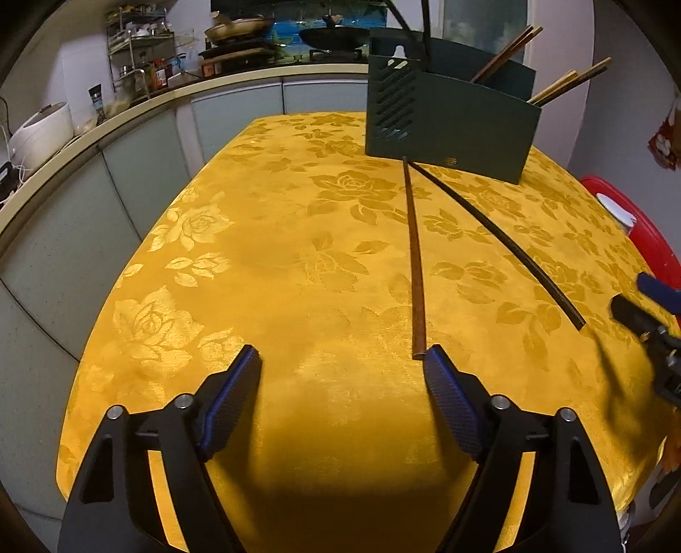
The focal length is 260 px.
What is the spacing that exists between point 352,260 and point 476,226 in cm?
11.7

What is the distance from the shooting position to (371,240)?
181 mm

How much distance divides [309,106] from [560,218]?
2.873 ft

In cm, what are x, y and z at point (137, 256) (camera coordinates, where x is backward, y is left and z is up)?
(-17.4, 17.2, 2.2)

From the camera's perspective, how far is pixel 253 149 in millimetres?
317

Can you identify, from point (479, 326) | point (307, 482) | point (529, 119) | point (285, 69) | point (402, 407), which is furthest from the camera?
point (285, 69)

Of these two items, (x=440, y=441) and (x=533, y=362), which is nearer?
(x=440, y=441)

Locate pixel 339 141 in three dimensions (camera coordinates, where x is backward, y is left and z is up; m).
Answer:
(-0.326, 0.000, 0.194)

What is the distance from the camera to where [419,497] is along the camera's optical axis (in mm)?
78

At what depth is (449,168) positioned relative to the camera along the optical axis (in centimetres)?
27.6

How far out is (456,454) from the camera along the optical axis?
0.089 meters

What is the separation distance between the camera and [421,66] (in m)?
0.193

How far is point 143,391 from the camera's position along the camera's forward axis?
10.3cm

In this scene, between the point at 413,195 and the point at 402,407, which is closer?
the point at 402,407

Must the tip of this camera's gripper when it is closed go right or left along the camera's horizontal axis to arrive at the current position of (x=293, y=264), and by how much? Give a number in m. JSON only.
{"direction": "left", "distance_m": 0.029}

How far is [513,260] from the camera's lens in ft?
0.562

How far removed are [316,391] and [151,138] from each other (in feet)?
3.181

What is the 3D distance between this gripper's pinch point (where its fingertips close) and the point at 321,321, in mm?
18

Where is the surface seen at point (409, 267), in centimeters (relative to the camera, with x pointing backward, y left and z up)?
(-16.4, -4.5, 0.9)

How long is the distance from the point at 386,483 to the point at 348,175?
254mm

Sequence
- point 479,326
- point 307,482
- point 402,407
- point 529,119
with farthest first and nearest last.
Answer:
point 529,119, point 479,326, point 402,407, point 307,482

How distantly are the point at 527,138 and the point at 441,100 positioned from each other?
11.8 centimetres

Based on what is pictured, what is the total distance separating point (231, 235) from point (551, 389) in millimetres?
240

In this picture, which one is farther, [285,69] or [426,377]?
[285,69]

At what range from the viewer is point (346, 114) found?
1.462 feet

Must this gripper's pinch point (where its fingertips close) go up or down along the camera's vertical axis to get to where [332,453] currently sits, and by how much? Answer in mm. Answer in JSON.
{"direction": "down", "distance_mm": 37}

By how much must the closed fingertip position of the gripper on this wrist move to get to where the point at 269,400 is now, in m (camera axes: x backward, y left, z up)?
(0.022, 0.032, -0.019)
